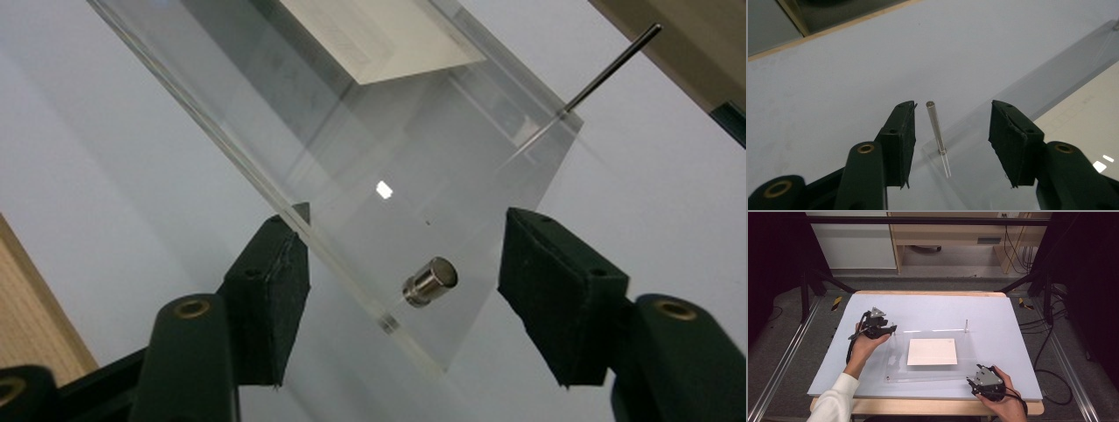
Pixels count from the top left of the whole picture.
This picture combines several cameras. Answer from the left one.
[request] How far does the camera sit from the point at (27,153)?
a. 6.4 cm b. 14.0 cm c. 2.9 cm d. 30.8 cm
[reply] b
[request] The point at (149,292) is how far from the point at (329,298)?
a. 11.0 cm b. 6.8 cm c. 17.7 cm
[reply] b
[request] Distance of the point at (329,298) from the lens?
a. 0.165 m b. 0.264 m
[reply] a
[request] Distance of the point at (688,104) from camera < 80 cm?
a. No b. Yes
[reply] b
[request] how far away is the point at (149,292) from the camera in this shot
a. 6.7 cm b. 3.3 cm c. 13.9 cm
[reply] c
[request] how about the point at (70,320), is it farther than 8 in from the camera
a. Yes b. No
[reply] b
